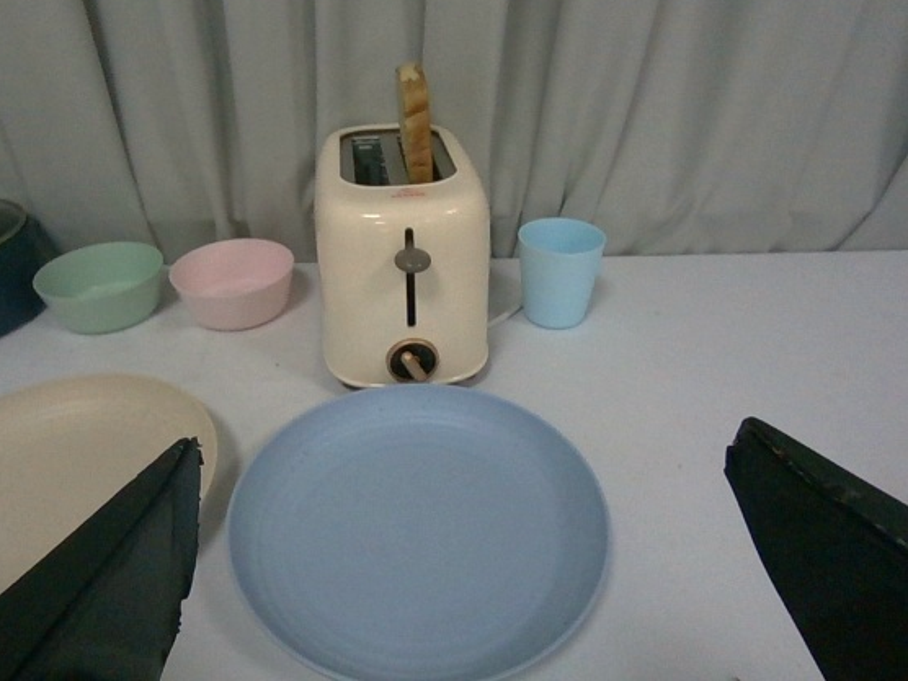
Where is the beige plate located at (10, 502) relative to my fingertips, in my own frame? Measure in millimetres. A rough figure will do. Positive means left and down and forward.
(254, 257, 220)
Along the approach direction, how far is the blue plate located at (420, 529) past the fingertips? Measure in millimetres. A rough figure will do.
195
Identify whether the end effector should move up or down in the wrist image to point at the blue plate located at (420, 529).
down
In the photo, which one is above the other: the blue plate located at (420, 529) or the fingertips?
the fingertips
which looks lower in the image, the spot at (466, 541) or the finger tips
the spot at (466, 541)
